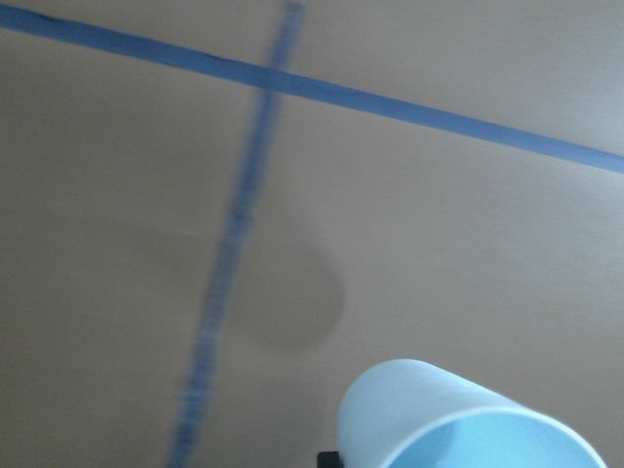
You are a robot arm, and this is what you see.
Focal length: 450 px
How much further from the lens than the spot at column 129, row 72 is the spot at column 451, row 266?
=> 46 mm
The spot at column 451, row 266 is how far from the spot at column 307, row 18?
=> 147 mm
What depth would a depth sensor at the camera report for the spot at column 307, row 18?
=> 215 mm
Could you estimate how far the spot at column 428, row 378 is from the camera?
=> 194 mm
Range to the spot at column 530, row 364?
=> 272 mm
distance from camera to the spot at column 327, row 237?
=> 232 mm
